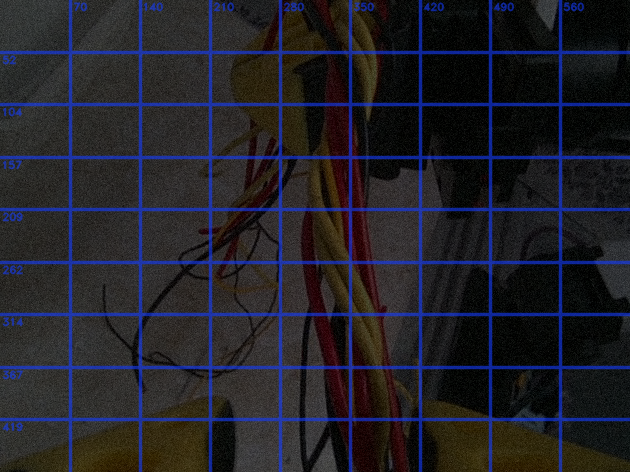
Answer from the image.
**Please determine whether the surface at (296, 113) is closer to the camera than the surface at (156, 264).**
Yep.

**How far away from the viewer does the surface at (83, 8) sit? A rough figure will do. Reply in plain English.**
The surface at (83, 8) sits 0.49 m from the camera.

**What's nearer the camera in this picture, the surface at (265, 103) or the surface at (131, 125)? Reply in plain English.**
Of the surface at (265, 103) and the surface at (131, 125), the lower depth value goes to the surface at (265, 103).

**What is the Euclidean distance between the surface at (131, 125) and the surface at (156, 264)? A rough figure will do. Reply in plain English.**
The surface at (131, 125) and the surface at (156, 264) are 0.15 m apart.

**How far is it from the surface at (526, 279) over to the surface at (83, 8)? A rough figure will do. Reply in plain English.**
The surface at (526, 279) and the surface at (83, 8) sit about 0.49 m from each other.

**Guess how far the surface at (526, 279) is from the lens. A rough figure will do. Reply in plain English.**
The range from the camera to the surface at (526, 279) is 0.40 m.

